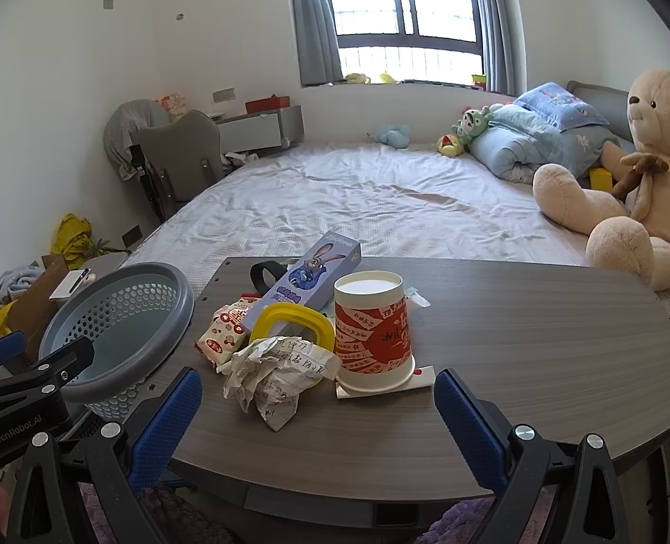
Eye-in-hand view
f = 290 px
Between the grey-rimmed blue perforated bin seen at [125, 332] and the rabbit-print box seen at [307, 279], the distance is 39 cm.
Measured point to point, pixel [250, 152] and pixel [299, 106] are 48 cm apart.
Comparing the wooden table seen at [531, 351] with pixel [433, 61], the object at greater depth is pixel [433, 61].
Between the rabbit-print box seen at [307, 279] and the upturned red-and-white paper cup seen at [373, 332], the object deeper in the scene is the rabbit-print box.
